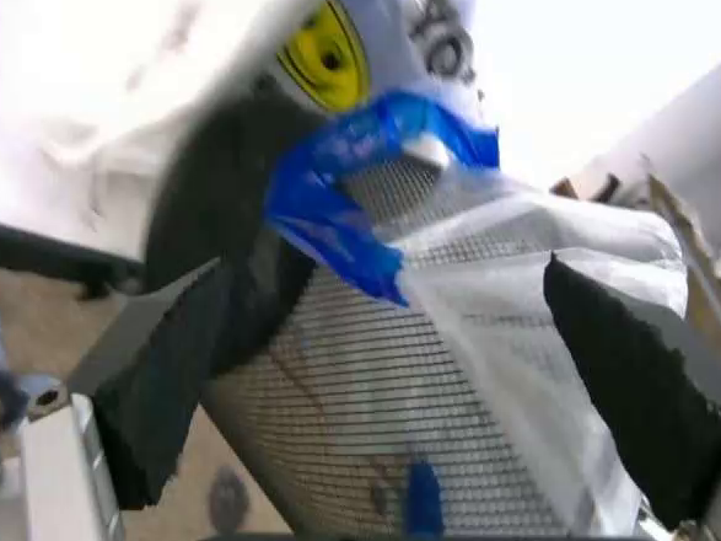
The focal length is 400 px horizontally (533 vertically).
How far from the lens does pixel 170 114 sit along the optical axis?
0.317 m

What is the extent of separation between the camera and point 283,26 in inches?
11.68

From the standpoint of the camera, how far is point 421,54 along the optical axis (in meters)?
0.341

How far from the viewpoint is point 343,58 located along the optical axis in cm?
35.0

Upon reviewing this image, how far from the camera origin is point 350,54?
0.347 metres

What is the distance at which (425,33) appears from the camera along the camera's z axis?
333 millimetres

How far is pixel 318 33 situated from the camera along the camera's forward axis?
34.0 cm

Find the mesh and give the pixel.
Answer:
(355, 428)
